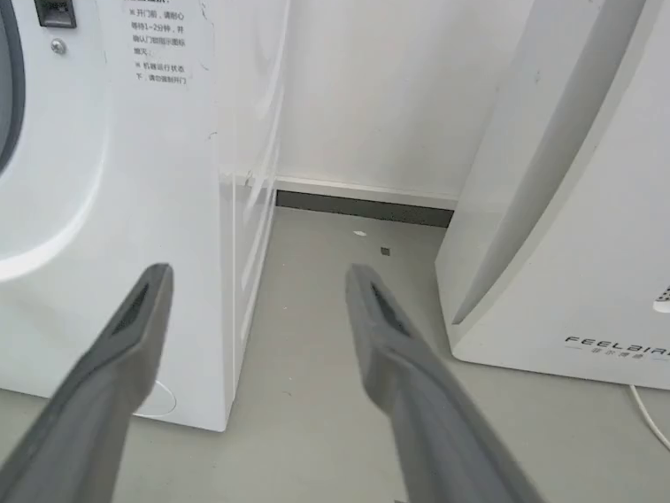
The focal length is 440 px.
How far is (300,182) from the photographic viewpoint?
878 mm

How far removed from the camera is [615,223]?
48.2 cm

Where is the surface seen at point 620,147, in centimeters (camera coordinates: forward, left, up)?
(42.9, -24.8, 9.1)

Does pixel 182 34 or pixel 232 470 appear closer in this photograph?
pixel 182 34

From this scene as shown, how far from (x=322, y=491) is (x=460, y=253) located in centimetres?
37.7

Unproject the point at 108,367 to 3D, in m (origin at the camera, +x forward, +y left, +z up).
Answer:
(0.073, 0.041, -0.021)

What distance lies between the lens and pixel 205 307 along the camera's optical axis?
358 millimetres

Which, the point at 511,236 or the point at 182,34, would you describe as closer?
the point at 182,34

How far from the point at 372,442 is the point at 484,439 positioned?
0.546 m

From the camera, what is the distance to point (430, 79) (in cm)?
73.9

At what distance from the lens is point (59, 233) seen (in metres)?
0.325

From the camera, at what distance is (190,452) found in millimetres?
514

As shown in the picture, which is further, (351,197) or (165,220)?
(351,197)

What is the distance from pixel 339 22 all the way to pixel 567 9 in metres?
0.338

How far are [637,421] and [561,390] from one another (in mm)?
99

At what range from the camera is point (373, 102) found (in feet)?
2.514

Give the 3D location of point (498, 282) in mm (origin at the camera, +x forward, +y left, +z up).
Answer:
(575, -195, -37)

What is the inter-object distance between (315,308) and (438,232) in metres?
0.328

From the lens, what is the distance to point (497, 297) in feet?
1.878

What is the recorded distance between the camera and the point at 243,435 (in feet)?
1.786

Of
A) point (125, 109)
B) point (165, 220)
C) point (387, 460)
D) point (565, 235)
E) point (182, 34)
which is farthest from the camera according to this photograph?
point (387, 460)

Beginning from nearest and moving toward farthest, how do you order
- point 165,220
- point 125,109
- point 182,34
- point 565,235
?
point 182,34
point 125,109
point 165,220
point 565,235

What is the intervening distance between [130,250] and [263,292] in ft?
1.388
